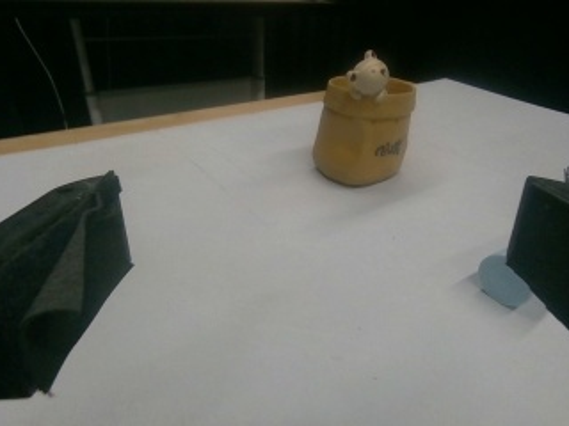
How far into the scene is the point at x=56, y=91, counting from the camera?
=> about 145.7 cm
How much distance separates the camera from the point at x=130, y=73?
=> about 160.1 cm
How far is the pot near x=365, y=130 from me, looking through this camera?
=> about 30.2 cm
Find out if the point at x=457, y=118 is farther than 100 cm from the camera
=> no
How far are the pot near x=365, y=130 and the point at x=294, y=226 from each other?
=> about 9.7 cm
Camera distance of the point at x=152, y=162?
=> about 35.8 cm
